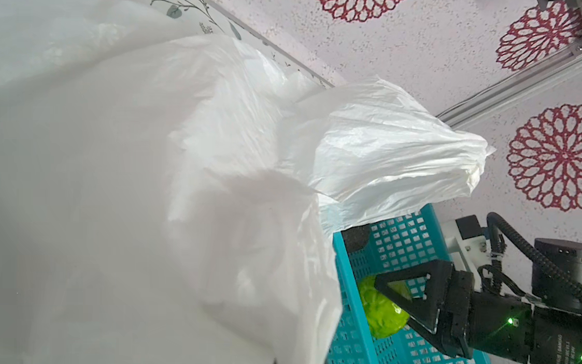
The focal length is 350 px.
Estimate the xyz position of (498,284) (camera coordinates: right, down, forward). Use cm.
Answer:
(22.0, 10.1, 36.1)

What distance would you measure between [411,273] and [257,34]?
0.41m

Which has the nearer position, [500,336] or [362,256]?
[500,336]

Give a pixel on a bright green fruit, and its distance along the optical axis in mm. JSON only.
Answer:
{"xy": [381, 315], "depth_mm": 418}

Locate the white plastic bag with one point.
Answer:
(104,180)

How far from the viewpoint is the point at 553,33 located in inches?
25.94

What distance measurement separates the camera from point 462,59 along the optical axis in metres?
0.70

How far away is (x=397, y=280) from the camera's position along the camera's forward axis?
0.40 meters

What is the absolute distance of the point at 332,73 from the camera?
69.6cm

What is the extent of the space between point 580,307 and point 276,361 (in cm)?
35.3

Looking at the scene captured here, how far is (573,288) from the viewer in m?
0.31

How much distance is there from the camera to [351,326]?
1.006 feet

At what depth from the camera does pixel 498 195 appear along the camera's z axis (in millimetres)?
766

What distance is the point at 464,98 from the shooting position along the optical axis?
81.6 cm

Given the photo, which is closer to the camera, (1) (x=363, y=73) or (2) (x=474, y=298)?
(2) (x=474, y=298)

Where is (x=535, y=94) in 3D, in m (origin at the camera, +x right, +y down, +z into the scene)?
(0.547, -0.184, 0.744)

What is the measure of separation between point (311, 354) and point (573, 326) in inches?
13.87

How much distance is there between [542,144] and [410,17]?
403 millimetres
